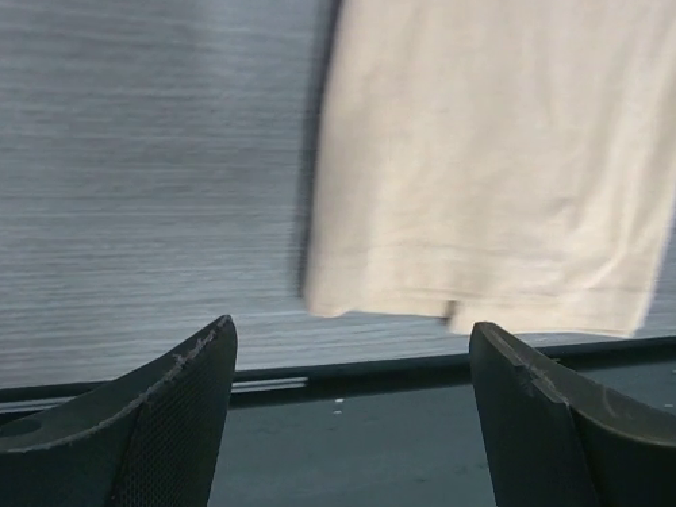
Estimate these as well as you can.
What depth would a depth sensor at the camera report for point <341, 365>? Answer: Estimated at 26.0 cm.
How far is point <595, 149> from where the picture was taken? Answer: The depth is 25.3 cm.
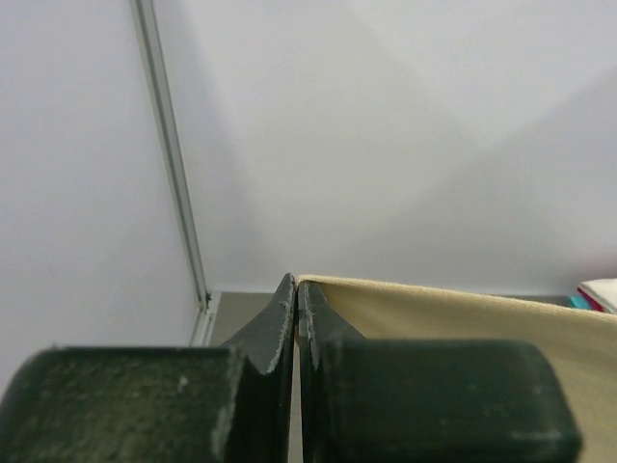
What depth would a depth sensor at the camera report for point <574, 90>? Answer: Estimated at 68.9 cm.
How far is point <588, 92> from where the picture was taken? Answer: The depth is 69.0 cm.
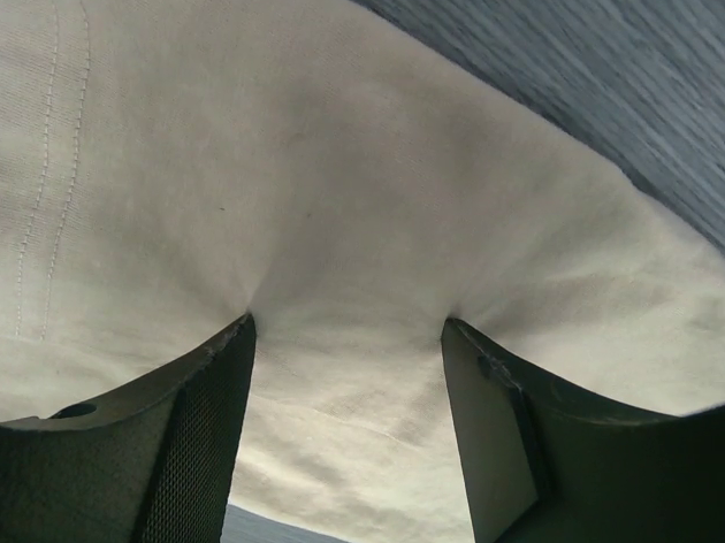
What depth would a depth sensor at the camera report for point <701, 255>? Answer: Estimated at 13.5 cm.
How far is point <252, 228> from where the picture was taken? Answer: The depth is 13.3 cm.
